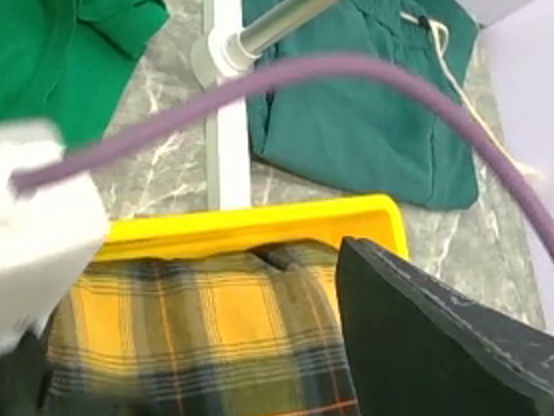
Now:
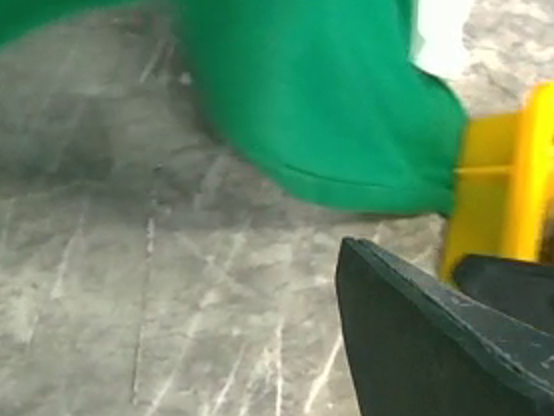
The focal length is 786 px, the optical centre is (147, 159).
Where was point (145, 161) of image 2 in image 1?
hidden
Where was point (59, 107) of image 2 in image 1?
out of view
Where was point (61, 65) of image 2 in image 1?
out of view
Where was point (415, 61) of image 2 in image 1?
hidden
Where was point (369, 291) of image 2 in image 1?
on the gripper
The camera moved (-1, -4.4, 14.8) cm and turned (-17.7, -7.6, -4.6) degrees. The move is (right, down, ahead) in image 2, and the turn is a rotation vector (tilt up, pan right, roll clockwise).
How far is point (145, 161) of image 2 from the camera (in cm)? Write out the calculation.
Match in image 1: hidden, so can't triangulate
Depth by eye ~ 35.4 cm
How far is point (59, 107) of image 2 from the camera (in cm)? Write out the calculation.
Match in image 1: out of view, so can't triangulate
Depth by eye ~ 33.7 cm
